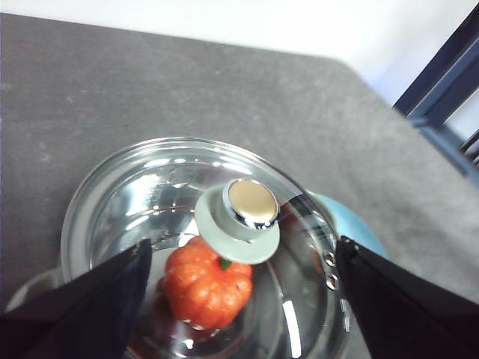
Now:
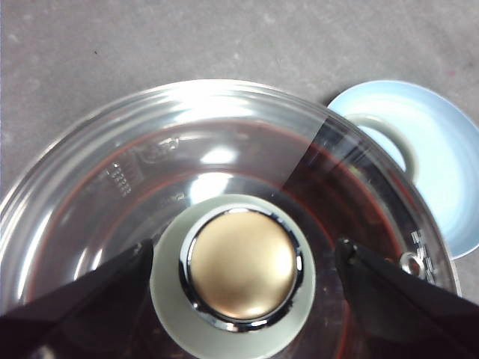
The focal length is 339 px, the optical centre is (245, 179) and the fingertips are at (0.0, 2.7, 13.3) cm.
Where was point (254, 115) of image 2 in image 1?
[251, 175]
